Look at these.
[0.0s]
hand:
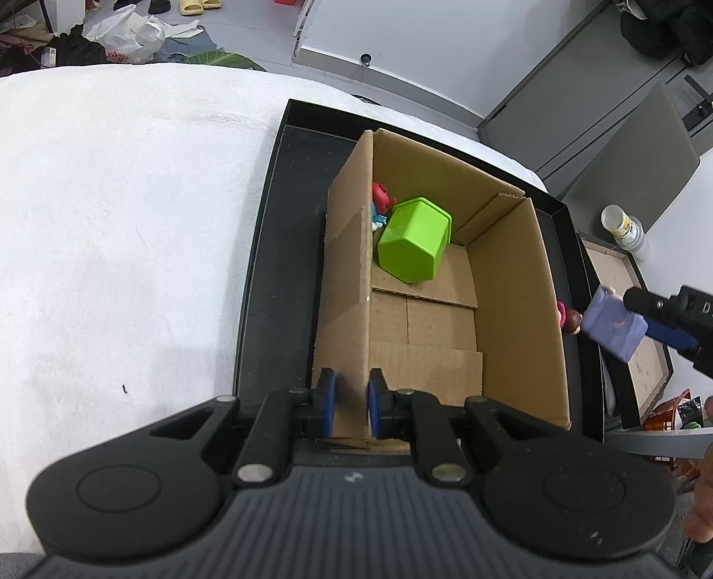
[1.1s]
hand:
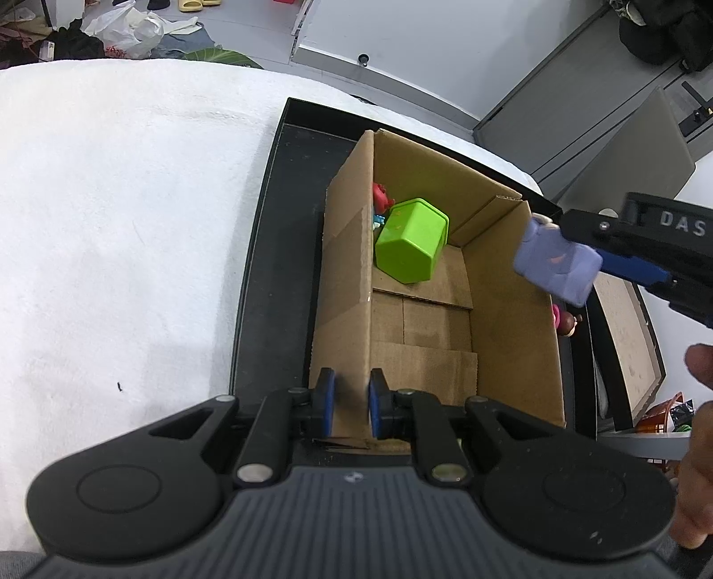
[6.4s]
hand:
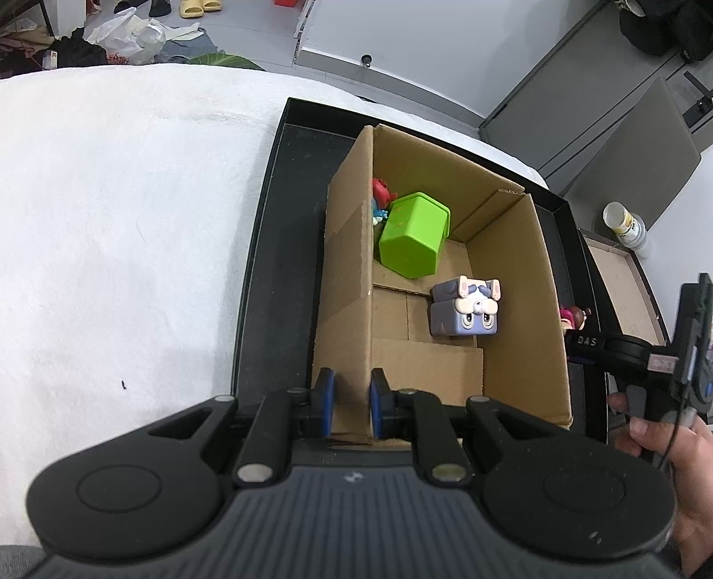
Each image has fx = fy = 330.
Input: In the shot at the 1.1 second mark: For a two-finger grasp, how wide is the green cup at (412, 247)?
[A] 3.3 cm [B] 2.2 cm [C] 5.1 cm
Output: C
